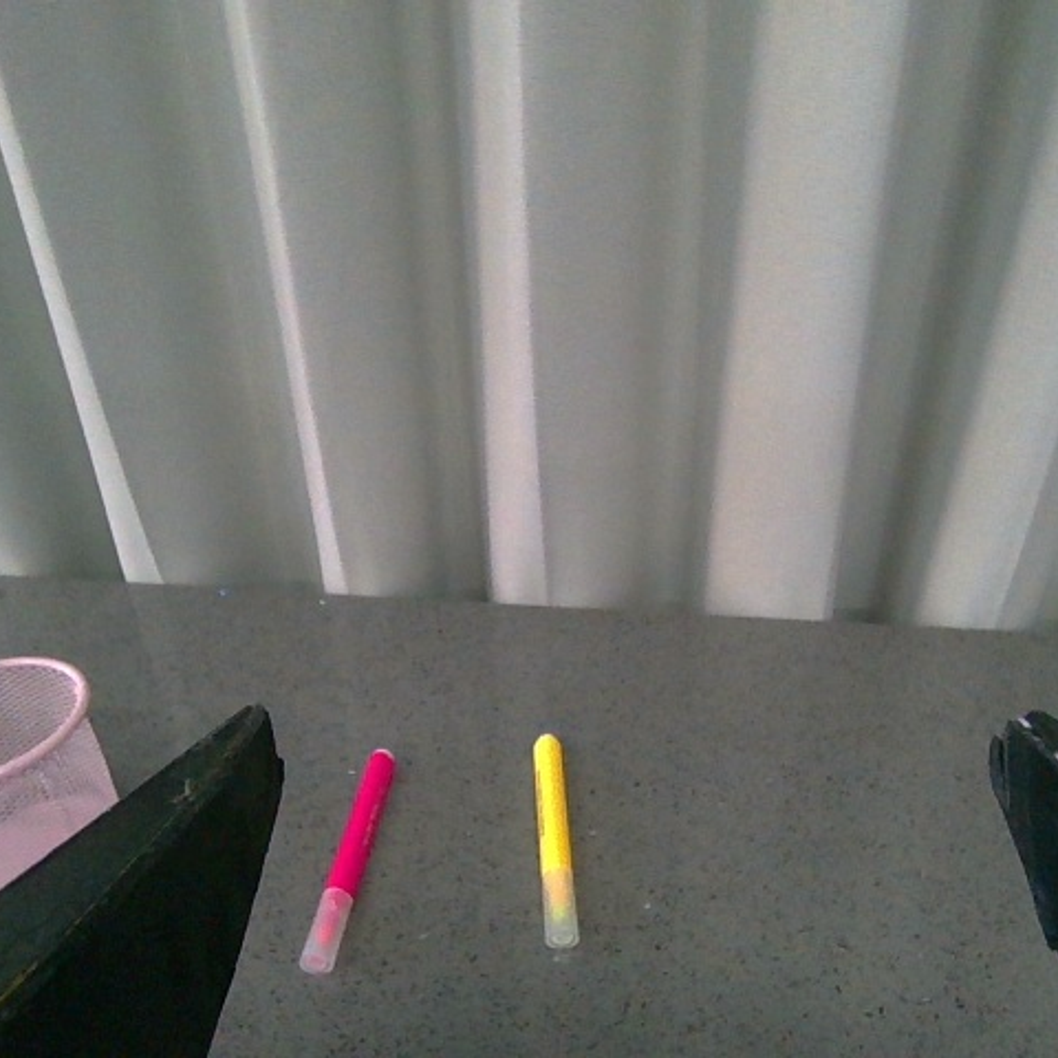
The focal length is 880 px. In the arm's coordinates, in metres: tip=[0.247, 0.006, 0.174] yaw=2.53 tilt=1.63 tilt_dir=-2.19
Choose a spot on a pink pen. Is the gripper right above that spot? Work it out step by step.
Pink pen: pixel (333, 913)
Spot straight below the gripper: below the image
Error right in the image: about -0.117 m
Error up in the image: about 0.207 m
Image right, in the arm's axes = (cos(yaw), sin(yaw)) = (cos(2.53), sin(2.53)) = (-0.819, 0.574)
Image up, in the arm's axes = (-sin(yaw), cos(yaw)) = (-0.574, -0.819)
Move = error right * image right + error up * image up = -0.117 * (-0.819, 0.574) + 0.207 * (-0.574, -0.819) = (-0.023, -0.237) m
Goal = tip + move = (0.247, 0.006) + (-0.023, -0.237) = (0.224, -0.231) m
Distance to move = sqrt((-0.023)^2 + (-0.237)^2) = 0.238 m
Lined up (within 0.02 m)? 0.238 >= 0.02, so no
